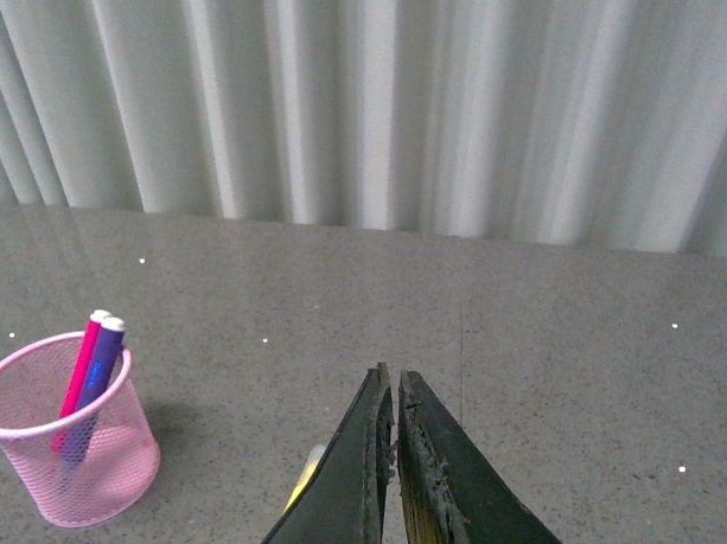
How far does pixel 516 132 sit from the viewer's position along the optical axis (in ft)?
2.02

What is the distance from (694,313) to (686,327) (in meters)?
0.03

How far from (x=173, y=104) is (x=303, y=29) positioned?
224 mm

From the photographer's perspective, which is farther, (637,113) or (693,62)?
(637,113)

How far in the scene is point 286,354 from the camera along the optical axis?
1.458ft

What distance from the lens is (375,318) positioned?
496mm

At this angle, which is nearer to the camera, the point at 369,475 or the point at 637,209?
the point at 369,475

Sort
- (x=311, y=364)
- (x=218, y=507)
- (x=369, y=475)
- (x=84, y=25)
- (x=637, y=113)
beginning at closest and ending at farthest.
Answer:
(x=369, y=475) → (x=218, y=507) → (x=311, y=364) → (x=637, y=113) → (x=84, y=25)

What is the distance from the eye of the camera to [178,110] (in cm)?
67.6

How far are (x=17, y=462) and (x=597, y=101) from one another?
639 millimetres

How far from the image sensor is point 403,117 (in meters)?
0.62

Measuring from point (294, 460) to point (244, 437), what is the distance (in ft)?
0.15

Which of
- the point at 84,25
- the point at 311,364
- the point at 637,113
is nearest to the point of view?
the point at 311,364

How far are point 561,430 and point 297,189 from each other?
479 mm

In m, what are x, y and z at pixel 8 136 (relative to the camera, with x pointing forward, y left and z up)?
(0.718, 0.545, 0.208)

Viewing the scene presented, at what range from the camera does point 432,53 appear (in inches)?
23.24

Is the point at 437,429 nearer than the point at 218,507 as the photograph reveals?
Yes

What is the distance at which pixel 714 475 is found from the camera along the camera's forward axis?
0.33 meters

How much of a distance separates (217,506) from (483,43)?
546 millimetres

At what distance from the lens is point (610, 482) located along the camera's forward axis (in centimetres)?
32.6

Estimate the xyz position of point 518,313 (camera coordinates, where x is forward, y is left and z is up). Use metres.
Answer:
(0.503, -0.165, -0.044)

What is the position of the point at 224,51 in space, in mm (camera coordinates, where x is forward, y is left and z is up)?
(605, 178, 283)

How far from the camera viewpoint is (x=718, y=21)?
1.661ft
